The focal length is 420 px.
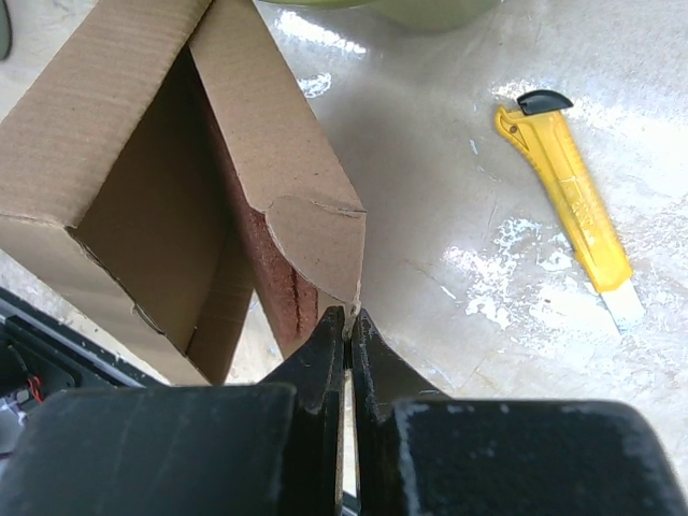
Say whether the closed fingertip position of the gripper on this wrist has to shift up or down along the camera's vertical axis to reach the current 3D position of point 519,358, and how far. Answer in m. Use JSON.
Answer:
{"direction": "down", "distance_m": 0.047}

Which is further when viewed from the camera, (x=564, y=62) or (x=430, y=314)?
(x=430, y=314)

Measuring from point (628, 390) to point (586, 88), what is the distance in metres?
0.19

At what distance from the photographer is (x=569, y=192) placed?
0.786 ft

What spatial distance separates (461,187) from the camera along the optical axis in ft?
0.89

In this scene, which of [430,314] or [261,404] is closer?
[261,404]

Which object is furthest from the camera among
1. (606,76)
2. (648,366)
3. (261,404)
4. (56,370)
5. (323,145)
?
(56,370)

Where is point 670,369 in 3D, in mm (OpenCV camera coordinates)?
(196, 64, 257)

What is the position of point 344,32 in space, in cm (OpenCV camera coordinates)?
(-0.5, -14.9, 27.0)

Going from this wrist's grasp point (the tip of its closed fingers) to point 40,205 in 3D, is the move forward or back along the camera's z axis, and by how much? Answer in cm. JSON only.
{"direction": "back", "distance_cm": 4.6}

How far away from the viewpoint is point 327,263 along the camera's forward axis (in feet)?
0.36

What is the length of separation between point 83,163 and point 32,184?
0.01 m

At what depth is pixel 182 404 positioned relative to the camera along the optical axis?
34mm

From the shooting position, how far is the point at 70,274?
0.419 ft

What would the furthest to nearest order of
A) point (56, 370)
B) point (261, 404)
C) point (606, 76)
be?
point (56, 370)
point (606, 76)
point (261, 404)

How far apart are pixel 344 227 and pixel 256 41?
0.08m

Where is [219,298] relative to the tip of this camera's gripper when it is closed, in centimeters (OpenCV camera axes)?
(-8.0, 0.3, 11.0)

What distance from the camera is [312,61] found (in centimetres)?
28.3

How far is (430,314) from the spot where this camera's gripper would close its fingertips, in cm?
16.8

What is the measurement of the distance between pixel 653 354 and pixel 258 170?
26.6cm

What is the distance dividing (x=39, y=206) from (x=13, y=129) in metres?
0.03

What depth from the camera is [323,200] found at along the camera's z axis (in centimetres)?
11.8

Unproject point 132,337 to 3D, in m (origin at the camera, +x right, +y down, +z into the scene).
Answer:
(-0.095, 0.031, 0.181)

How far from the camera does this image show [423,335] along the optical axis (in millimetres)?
314

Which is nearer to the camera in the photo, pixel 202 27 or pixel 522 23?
pixel 202 27

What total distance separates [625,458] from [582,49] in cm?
25.7

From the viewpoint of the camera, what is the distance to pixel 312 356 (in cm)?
9.7
